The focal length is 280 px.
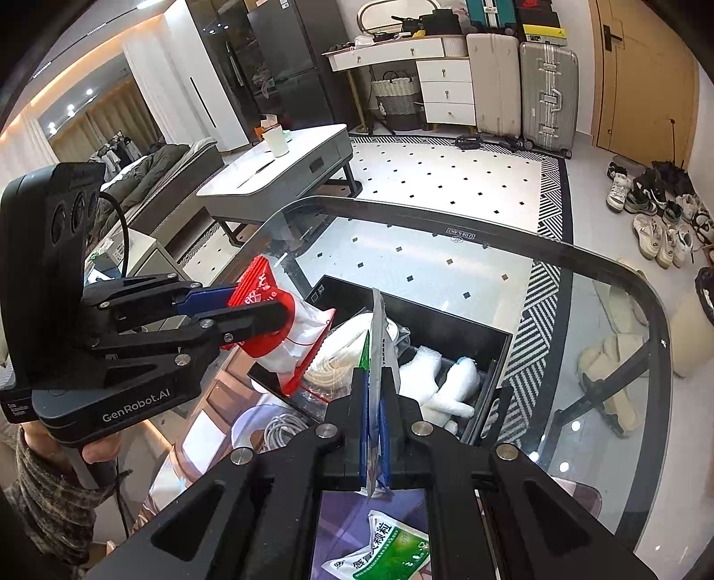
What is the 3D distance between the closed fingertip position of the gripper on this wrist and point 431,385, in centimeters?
10.7

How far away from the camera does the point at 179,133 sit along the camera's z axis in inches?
86.82

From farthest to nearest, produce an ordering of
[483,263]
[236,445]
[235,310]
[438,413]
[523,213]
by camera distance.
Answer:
[523,213]
[483,263]
[236,445]
[438,413]
[235,310]

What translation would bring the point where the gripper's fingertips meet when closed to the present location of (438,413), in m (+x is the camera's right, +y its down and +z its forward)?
(0.051, 0.043, 0.066)

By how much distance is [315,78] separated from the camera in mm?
1459

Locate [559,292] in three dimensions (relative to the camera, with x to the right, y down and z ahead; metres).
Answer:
(0.560, -0.050, 0.670)

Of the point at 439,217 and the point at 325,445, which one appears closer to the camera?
the point at 325,445

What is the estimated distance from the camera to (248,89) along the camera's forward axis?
1.783m

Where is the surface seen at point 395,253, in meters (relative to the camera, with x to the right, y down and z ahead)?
(0.066, -0.148, 0.712)

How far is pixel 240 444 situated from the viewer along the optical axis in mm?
243

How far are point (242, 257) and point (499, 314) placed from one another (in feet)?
1.972

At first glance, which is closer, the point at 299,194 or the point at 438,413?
the point at 438,413

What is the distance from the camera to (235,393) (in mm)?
281

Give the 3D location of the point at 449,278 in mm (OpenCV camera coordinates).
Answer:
(196, -77, 661)

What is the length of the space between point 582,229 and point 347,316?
43.32 inches

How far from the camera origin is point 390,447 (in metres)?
0.074

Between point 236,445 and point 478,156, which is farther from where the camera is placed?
point 478,156

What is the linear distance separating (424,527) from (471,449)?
168 mm

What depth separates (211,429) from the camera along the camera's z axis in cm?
25.8

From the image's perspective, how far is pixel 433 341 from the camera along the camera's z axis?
0.781 ft

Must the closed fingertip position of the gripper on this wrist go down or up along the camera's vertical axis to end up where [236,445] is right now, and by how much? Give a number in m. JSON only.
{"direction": "down", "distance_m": 0.110}

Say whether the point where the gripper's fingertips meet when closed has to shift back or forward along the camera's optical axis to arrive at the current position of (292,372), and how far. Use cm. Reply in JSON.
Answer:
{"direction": "forward", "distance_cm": 3.8}

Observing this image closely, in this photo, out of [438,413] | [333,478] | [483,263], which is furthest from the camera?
[483,263]

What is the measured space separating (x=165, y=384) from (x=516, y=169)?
61.27 inches

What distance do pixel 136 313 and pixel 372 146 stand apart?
73.38 inches

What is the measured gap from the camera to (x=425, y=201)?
1114 mm

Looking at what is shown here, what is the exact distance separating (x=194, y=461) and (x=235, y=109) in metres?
3.126
